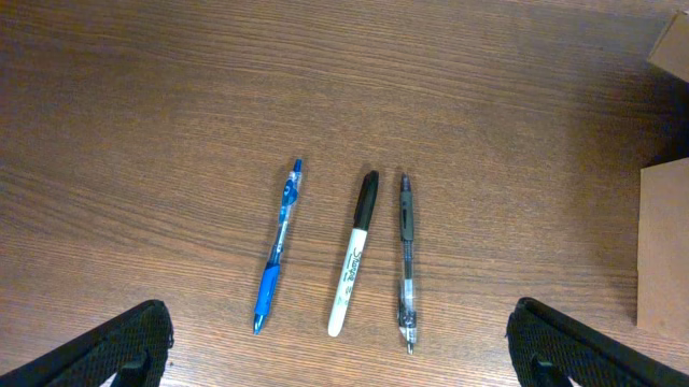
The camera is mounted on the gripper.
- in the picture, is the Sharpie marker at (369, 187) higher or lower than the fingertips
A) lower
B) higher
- B
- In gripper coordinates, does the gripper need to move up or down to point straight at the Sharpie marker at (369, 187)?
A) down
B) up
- A
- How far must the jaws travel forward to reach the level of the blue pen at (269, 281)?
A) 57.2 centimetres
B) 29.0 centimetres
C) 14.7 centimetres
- C
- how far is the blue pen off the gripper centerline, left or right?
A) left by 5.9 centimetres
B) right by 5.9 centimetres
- A
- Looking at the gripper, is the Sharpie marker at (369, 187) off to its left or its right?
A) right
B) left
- A
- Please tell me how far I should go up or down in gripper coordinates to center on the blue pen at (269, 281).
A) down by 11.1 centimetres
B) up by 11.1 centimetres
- A
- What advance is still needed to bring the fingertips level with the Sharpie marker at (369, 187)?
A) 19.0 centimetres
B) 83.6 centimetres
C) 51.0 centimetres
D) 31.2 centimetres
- A
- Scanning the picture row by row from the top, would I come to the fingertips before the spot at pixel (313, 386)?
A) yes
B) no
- A
